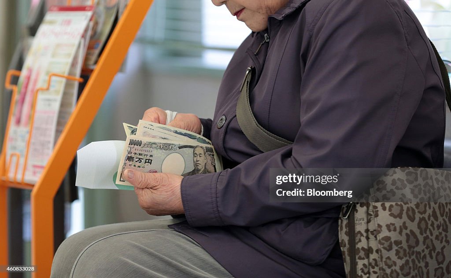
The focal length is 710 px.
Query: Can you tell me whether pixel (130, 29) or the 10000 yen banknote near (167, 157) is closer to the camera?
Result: The 10000 yen banknote near (167, 157)
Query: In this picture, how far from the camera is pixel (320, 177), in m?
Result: About 0.891 m
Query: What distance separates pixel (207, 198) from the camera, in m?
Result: About 0.936 m
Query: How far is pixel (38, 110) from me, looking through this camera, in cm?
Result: About 151.9 cm
